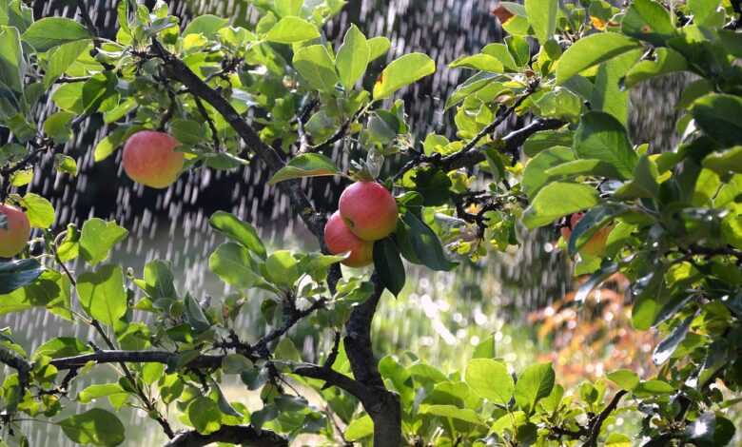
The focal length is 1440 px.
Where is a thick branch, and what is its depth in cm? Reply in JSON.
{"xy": [245, 136], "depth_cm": 168.9}
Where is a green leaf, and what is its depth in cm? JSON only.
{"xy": [593, 53], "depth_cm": 122.9}
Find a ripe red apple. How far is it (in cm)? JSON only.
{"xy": [152, 159], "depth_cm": 180.7}
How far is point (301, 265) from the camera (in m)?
1.439
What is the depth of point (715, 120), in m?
1.155
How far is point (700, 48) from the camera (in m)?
1.195
